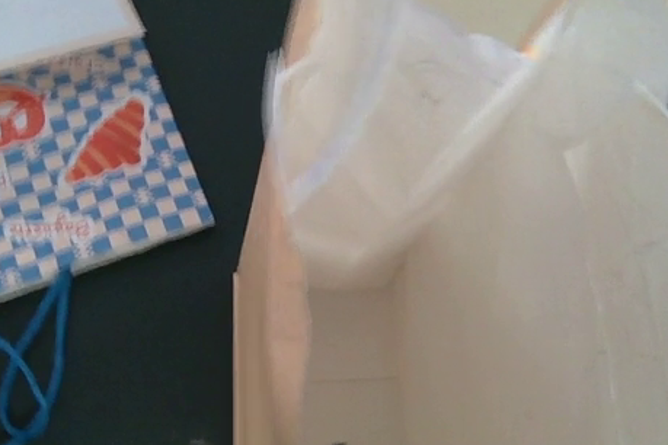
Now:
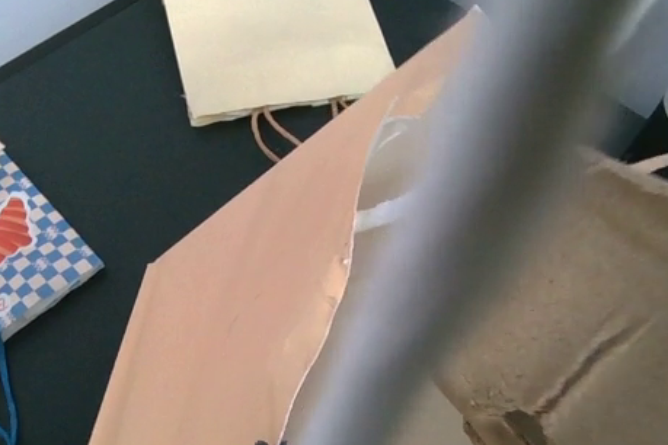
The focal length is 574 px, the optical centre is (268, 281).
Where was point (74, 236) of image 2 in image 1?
[191, 174]
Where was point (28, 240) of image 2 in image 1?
[136, 159]
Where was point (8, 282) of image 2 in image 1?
[97, 204]
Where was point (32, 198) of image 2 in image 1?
[156, 107]
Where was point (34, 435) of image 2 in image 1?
[72, 400]
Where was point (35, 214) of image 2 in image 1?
[153, 129]
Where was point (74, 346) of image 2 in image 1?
[150, 310]
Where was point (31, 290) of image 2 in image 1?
[122, 225]
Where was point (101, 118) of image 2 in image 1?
[266, 33]
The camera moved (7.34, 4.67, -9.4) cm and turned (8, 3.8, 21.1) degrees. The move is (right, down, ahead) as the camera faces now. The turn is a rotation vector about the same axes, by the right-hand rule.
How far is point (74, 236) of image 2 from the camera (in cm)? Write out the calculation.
In image 1: (191, 174)
Lens distortion: small
Without the rotation = (191, 174) rotated by (-8, -3.8, -21.1) degrees = (135, 294)
Parallax in x = 135 - 74 = 61 px
Pixels from centre = 135 - 268 = -133 px
Depth = (focal length * move right - pixels from centre * move ahead) / parallax = (574 * 7.34 - (-133) * (-9.4)) / 61 = (4213.16 - 1250.2) / 61 = 2962.96 / 61 = 48.6 cm
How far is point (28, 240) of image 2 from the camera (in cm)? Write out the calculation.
In image 1: (136, 159)
Lens distortion: small
Without the rotation = (136, 159) rotated by (-8, -3.8, -21.1) degrees = (77, 300)
Parallax in y = 300 - 240 = 60 px
Pixels from centre = 300 - 281 = 19 px
Depth = (focal length * move down - pixels from centre * move ahead) / parallax = (574 * 4.67 - 19 * (-9.4)) / 60 = (2680.58 - (-178.6)) / 60 = 2859.18 / 60 = 47.7 cm
